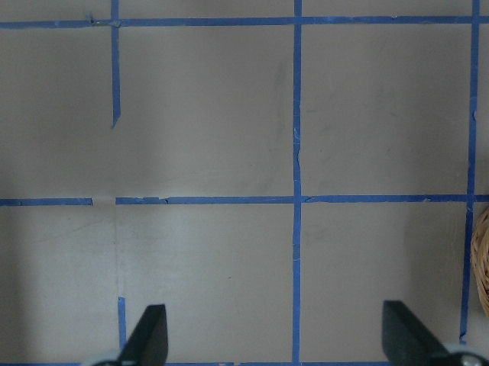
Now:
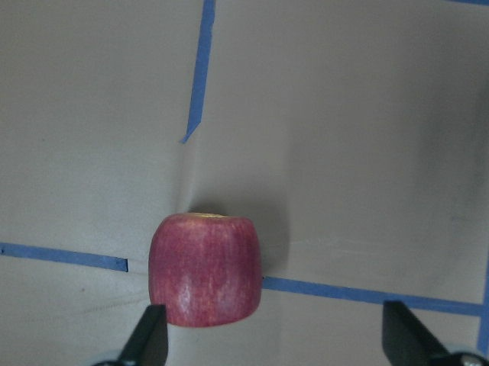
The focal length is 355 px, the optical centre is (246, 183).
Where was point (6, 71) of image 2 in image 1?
[4, 99]
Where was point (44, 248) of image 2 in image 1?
[42, 198]
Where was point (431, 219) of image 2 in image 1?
[257, 152]
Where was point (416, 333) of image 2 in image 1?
on the gripper
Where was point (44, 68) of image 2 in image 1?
[26, 95]
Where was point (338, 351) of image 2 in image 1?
[217, 233]
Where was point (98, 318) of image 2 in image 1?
[79, 233]
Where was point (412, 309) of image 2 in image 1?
[254, 204]
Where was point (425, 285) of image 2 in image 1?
[260, 189]
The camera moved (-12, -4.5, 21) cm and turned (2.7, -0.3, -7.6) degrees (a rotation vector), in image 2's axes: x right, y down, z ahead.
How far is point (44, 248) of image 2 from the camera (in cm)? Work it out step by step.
In image 1: (42, 198)
Lens distortion: small
Corrected for the turn = (42, 198) rotated by (-2.7, 0.3, 7.6) degrees = (43, 188)
Parallax in y = 188 - 248 = -60 px
Pixels from centre = 188 - 183 = 5 px
Depth = (focal length × move down - pixels from centre × move ahead) / parallax = (355 × (-4.5) - 5 × 21) / (-60) = (-1597.5 - 105) / (-60) = -1702.5 / (-60) = 28.4 cm
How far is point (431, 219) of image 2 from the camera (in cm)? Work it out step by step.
In image 1: (257, 152)
Lens distortion: small
Corrected for the turn = (257, 152) rotated by (-2.7, 0.3, 7.6) degrees = (262, 171)
Parallax in x = 262 - 431 = -169 px
Pixels from centre = 262 - 246 = 16 px
Depth = (focal length × move right - pixels from centre × move ahead) / parallax = (355 × (-12) - 16 × 21) / (-169) = (-4260 - 336) / (-169) = -4596 / (-169) = 27.2 cm
